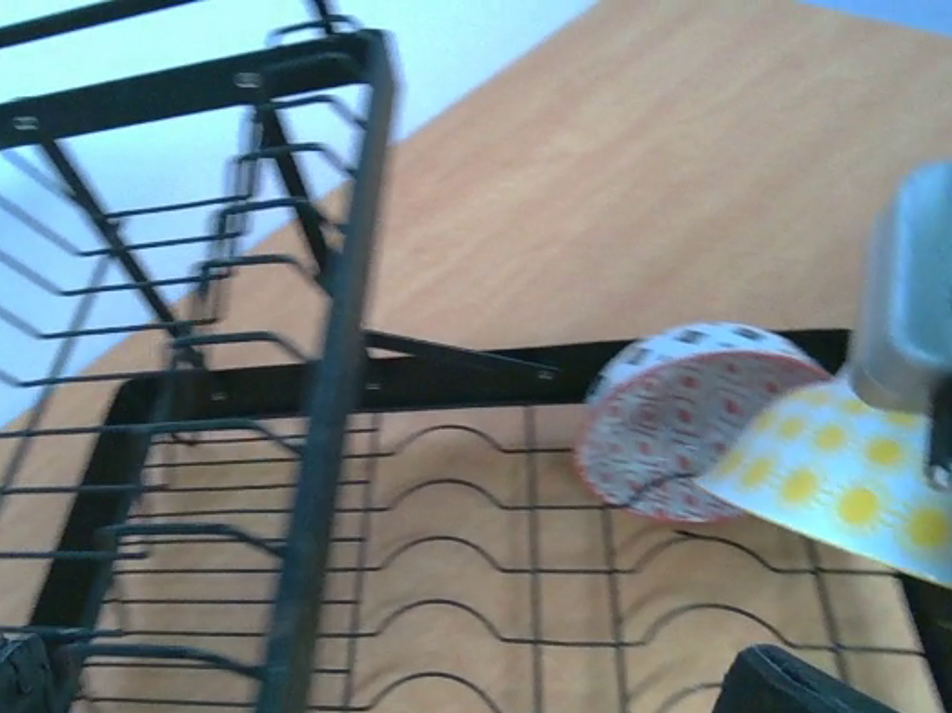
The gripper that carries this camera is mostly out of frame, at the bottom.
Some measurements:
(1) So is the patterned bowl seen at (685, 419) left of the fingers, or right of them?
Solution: right
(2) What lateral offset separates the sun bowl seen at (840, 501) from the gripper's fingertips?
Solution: right by 12.8 cm
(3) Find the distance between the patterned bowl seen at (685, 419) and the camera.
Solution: roughly 32.1 cm
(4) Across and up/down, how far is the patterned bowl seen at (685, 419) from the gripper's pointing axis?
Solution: right by 13.5 cm, then down by 6.3 cm
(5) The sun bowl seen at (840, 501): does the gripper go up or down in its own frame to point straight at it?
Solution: down
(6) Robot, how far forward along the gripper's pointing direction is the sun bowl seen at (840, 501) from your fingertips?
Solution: roughly 10.2 cm
